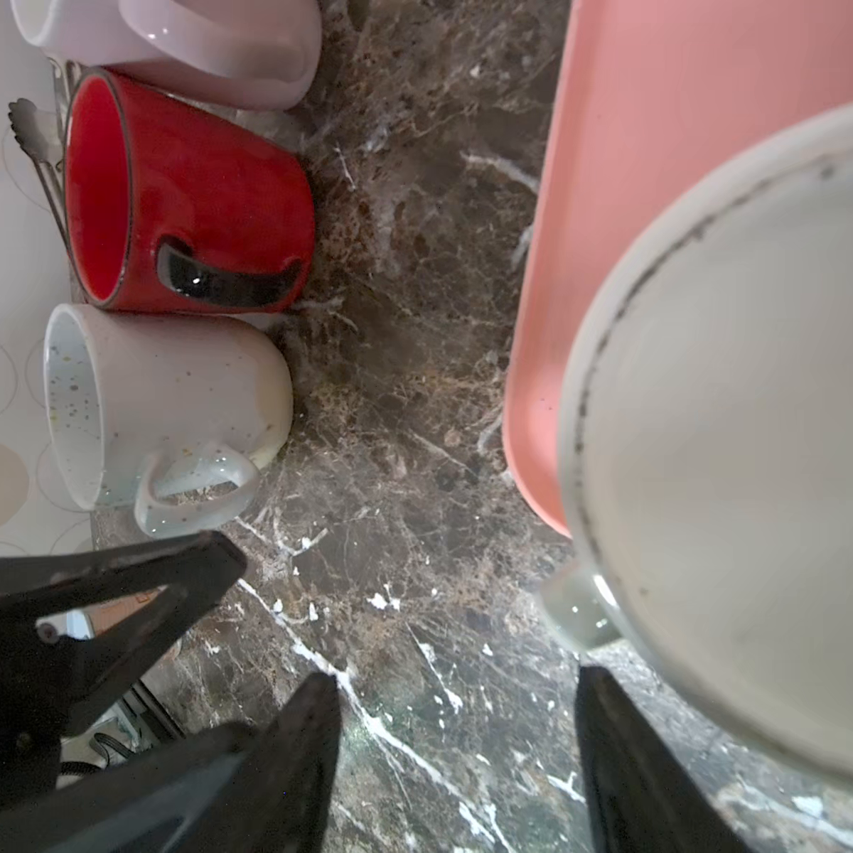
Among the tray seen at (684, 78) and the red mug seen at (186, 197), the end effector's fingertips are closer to the tray.
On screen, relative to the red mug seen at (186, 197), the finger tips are lower.
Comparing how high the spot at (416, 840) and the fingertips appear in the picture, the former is lower.
